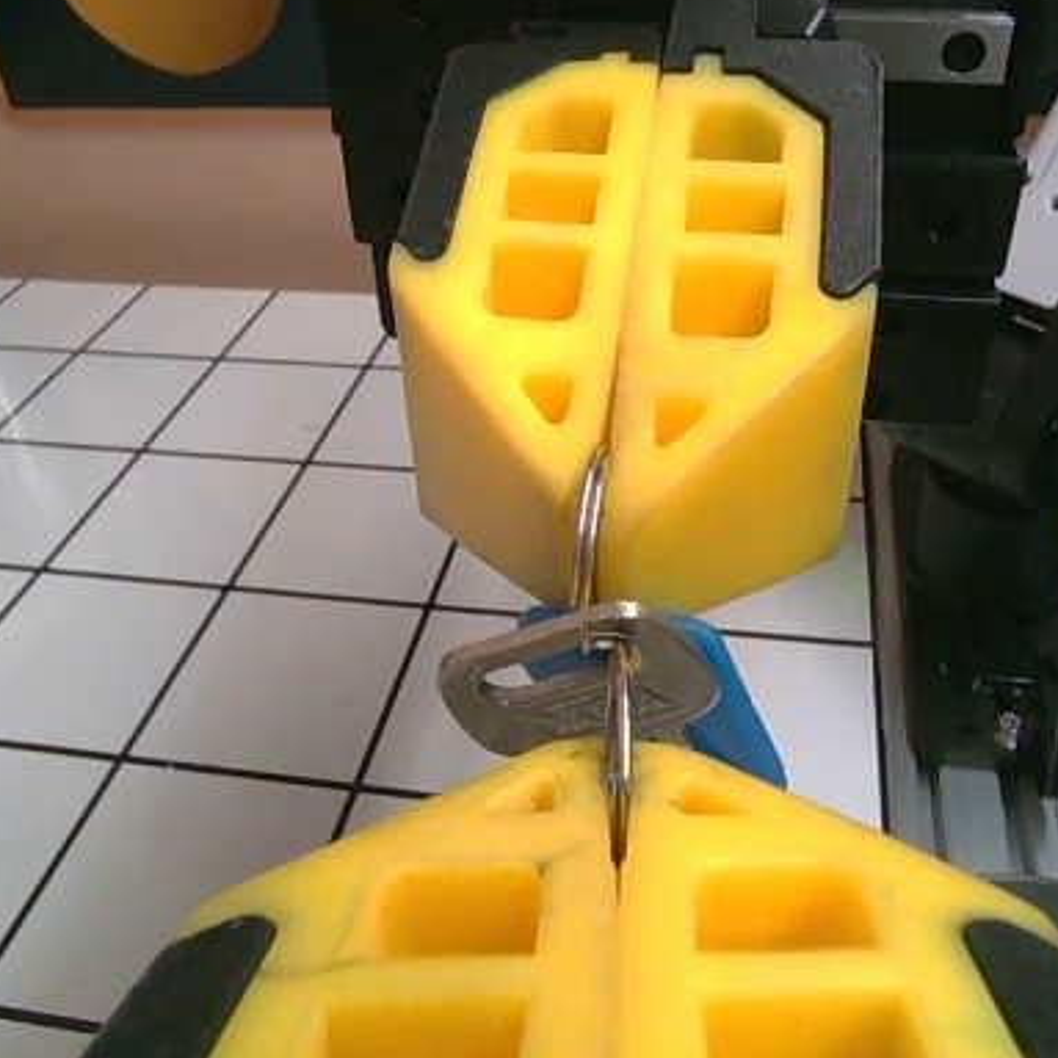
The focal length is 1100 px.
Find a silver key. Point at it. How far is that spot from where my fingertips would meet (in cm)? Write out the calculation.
Where the fingertips would meet: pixel (607, 801), depth ≈ 9.4 cm
Silver key: pixel (672, 686), depth ≈ 10.7 cm
Forward = object depth - fingertip depth = 10.7 - 9.4 = 1.3 cm
Right of the fingertips ≈ 0.7 cm
Down from the fingertips ≈ -0.7 cm
Total distance = sqrt(forward^2 + right^2 + down^2) = sqrt(1.3^2 + 0.7^2 + (-0.7)^2) = 1.6 cm
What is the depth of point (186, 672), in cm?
47.3
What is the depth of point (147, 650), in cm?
48.6
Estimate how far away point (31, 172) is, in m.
0.834
